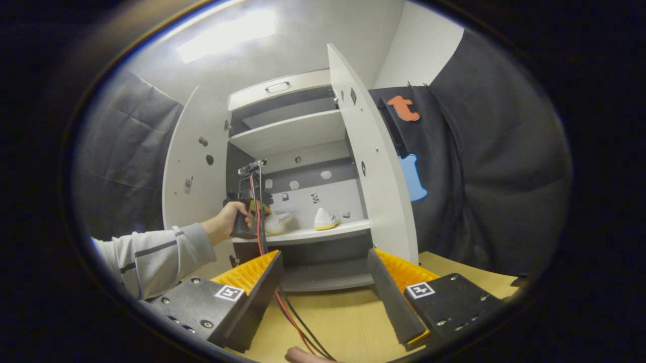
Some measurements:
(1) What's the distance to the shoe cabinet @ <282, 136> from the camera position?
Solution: About 67.5 centimetres from the camera.
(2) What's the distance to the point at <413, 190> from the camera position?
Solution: About 86.9 centimetres from the camera.
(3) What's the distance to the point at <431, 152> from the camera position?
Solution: About 86.0 centimetres from the camera.
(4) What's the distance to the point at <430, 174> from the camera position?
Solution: About 85.3 centimetres from the camera.
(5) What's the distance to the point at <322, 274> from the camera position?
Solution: About 50.8 centimetres from the camera.
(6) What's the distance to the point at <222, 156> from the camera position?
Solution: About 52.3 centimetres from the camera.
